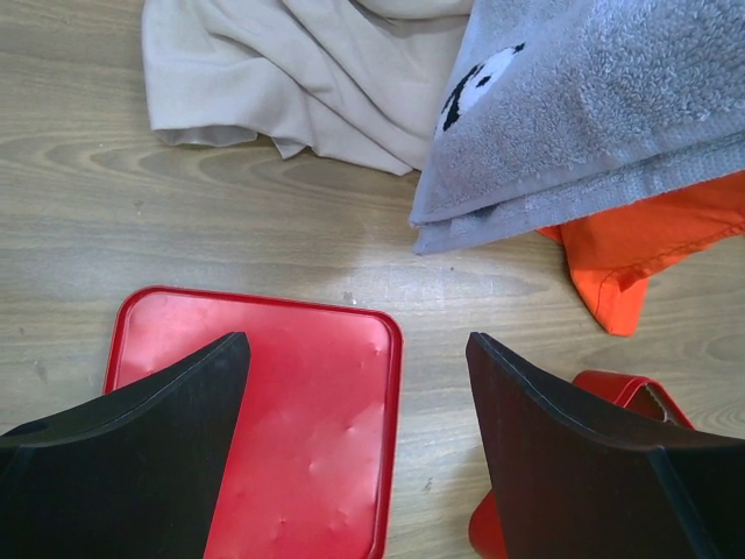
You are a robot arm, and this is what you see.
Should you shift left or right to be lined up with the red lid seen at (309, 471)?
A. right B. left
B. left
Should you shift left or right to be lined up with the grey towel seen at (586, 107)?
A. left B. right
B. right
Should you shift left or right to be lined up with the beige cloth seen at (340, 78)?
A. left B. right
A. left
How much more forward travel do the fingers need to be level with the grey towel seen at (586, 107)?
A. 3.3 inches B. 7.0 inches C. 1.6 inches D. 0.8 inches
C. 1.6 inches
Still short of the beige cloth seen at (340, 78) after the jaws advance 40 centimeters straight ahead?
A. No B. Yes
A. No
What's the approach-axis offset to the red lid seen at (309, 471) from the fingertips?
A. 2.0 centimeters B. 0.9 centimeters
A. 2.0 centimeters
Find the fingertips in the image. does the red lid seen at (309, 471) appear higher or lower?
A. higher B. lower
B. lower
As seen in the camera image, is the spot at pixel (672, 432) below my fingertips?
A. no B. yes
B. yes
